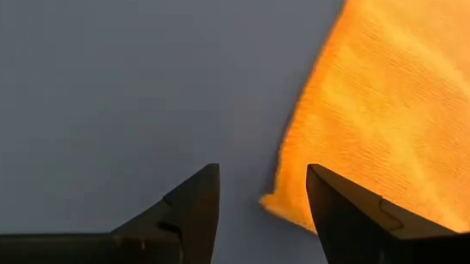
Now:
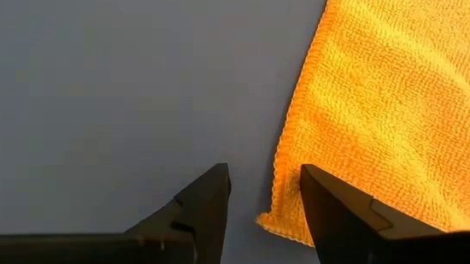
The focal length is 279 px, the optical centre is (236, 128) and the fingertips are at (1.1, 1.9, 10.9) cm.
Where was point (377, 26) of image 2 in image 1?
[390, 32]
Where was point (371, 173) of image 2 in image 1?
[370, 168]
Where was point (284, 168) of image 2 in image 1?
[290, 157]
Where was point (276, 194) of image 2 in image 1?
[280, 178]
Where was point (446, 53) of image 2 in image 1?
[456, 61]
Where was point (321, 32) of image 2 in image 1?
[336, 34]
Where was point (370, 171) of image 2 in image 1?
[370, 166]
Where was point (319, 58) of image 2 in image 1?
[331, 58]
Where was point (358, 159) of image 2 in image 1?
[359, 154]
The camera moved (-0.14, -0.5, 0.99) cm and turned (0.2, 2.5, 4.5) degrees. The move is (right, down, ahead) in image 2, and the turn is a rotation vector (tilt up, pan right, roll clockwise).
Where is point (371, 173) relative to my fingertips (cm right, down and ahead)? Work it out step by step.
In image 1: (370, 168)
Lens distortion: small
With the camera's turn undone = (370, 168) rotated by (-0.2, -2.5, -4.5) degrees = (358, 158)
Disparity in y = 158 − 173 = -15 px
Pixels from centre = 158 − 128 = 30 px
Depth = (focal length × move down − pixels from centre × move ahead) ÷ disparity = (279 × (-0.5) − 30 × 0.99) ÷ (-15) = (-139.5 − 29.7) ÷ (-15) = -169.2 ÷ (-15) = 11.3 cm
Right of the camera = (x − centre x) × depth ÷ focal length = (371 − 236) × 11.3 ÷ 279 = 5.5 cm
Down from the camera = (y − centre y) × depth ÷ focal length = (173 − 128) × 11.3 ÷ 279 = 1.8 cm
From the fingertips = (right, down, depth) − fingertips = (5.5, 1.8, 11.3) − (1.1, 1.9, 10.9) = (4.4, -0.1, 0.4) cm
Is that point where the fingertips would close? maybe
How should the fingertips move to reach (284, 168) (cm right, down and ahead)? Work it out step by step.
In image 1: (290, 157)
Lens distortion: small
With the camera's turn undone = (290, 157) rotated by (-0.2, -2.5, -4.5) degrees = (280, 154)
Disparity in y = 154 − 168 = -14 px
Pixels from centre = 154 − 128 = 26 px
Depth = (focal length × move down − pixels from centre × move ahead) ÷ disparity = (279 × (-0.5) − 26 × 0.99) ÷ (-14) = (-139.5 − 25.74) ÷ (-14) = -165.24 ÷ (-14) = 11.8 cm
Right of the camera = (x − centre x) × depth ÷ focal length = (284 − 236) × 11.8 ÷ 279 = 2.0 cm
Down from the camera = (y − centre y) × depth ÷ focal length = (168 − 128) × 11.8 ÷ 279 = 1.7 cm
From the fingertips = (right, down, depth) − fingertips = (2.0, 1.7, 11.8) − (1.1, 1.9, 10.9) = (0.9, -0.2, 0.9) cm
Is that point where the fingertips would close? maybe
